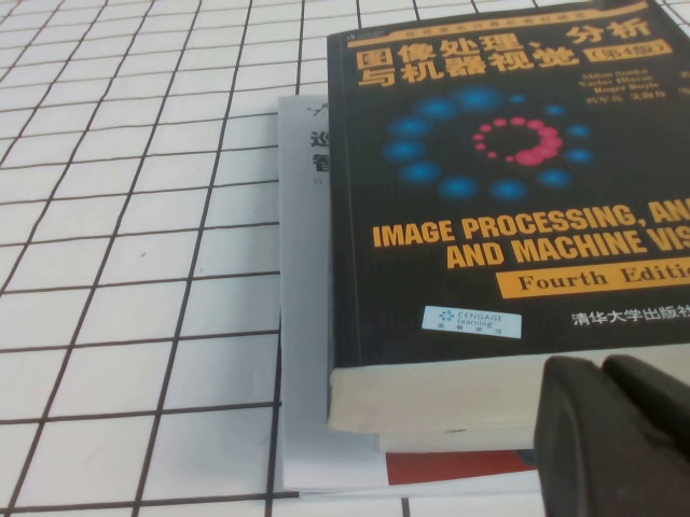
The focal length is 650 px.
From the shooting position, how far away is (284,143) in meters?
0.413

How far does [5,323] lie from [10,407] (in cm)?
6.0

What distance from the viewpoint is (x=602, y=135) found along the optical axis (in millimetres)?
292

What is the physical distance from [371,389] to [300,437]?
6.1 cm

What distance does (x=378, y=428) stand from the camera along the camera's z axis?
0.688 feet

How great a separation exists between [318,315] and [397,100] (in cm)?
11.7

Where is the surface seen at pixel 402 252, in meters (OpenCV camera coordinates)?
(0.021, -0.005, 0.248)

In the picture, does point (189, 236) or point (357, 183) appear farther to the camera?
point (189, 236)

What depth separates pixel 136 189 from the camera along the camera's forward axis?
424 millimetres

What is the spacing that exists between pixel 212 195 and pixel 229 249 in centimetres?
5.6

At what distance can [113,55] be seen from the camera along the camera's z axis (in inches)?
22.83

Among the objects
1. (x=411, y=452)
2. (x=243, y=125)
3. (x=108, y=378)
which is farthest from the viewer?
(x=243, y=125)

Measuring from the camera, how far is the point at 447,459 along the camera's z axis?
0.244m

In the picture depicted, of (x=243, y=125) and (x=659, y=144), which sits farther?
(x=243, y=125)

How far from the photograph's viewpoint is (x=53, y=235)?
39.7 centimetres

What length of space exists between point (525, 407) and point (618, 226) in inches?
3.32

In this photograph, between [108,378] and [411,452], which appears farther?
[108,378]

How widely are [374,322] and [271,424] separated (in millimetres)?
86

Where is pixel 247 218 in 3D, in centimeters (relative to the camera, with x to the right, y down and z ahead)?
(-5.9, -2.8, 38.9)

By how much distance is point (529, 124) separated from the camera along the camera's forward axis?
30.3 centimetres

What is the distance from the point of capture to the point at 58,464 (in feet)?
0.908

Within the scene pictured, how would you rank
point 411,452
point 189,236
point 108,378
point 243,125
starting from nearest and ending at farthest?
point 411,452
point 108,378
point 189,236
point 243,125

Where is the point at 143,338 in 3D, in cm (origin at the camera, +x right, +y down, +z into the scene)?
(-10.1, 3.7, 32.6)
